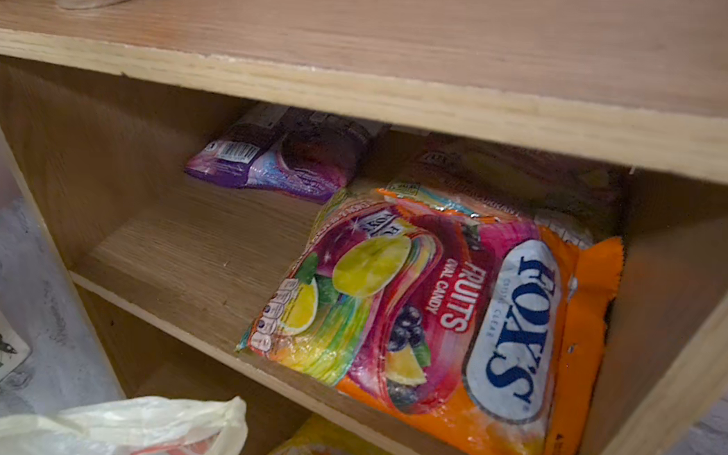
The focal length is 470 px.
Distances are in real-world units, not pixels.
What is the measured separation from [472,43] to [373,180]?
22.4cm

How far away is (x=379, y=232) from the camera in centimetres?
27.7

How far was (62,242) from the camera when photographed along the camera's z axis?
276 millimetres

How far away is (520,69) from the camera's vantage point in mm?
130

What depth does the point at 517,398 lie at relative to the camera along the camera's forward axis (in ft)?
0.689

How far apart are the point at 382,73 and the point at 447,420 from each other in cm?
13.9

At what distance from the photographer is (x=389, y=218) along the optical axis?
291 mm

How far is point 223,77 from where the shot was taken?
14.8cm

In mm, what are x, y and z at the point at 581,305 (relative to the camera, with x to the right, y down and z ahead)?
(96, 36, 249)

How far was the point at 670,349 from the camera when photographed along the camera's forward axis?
0.144 metres

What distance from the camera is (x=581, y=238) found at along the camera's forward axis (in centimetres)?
30.1

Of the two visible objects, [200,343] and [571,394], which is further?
[200,343]

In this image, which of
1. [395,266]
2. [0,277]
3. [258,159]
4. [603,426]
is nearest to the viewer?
[603,426]

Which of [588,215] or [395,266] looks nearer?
[395,266]

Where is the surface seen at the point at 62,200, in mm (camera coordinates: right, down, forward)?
(-196, -19, 270)

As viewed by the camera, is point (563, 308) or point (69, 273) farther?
point (69, 273)

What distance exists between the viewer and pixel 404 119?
0.435 ft

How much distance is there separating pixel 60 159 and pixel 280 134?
17.0cm

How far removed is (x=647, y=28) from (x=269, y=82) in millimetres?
95

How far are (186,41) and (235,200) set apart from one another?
0.674 feet

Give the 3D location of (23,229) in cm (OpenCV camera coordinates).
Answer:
(-50.0, -0.3, 59.5)

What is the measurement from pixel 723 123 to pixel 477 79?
0.045 m

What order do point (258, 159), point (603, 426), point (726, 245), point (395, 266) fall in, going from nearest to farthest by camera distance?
1. point (726, 245)
2. point (603, 426)
3. point (395, 266)
4. point (258, 159)
